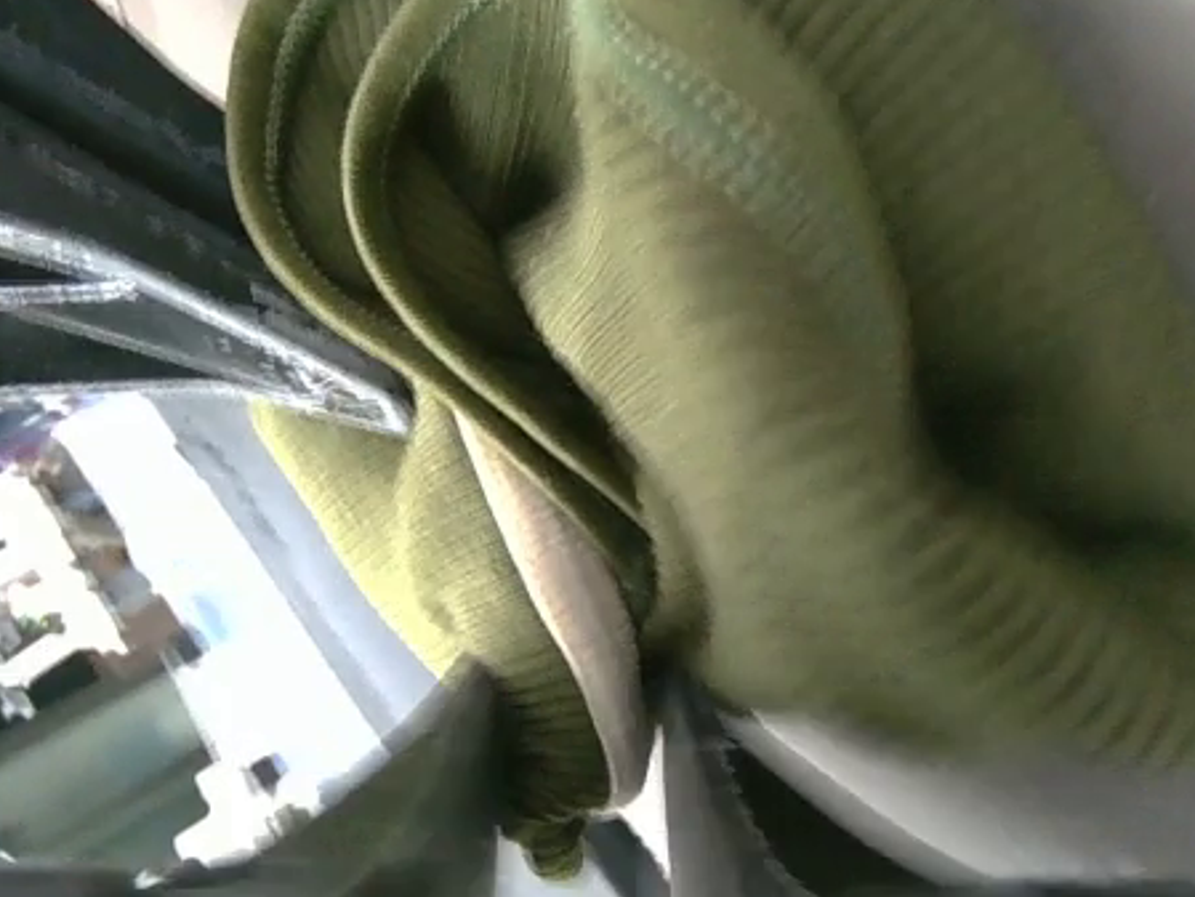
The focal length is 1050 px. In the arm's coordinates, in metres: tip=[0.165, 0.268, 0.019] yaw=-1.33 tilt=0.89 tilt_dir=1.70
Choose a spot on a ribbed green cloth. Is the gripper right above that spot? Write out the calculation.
Ribbed green cloth: at (701, 190)
Spot straight below the gripper: (649, 627)
Error right in the image ≈ 0.022 m
Error up in the image ≈ 0.084 m
Image right, in the arm's axes = (cos(yaw), sin(yaw)) = (cos(-1.33), sin(-1.33)) = (0.238, -0.971)
Image up, in the arm's axes = (-sin(yaw), cos(yaw)) = (0.971, 0.238)
Move = error right * image right + error up * image up = 0.022 * (0.238, -0.971) + 0.084 * (0.971, 0.238) = (0.087, -0.001) m
New position = tip + move = (0.165, 0.268) + (0.087, -0.001) = (0.252, 0.267) m
Length of the move = sqrt(0.087^2 + (-0.001)^2) = 0.087 m
Lined up (within 0.02 m)? 0.087 >= 0.02, so no
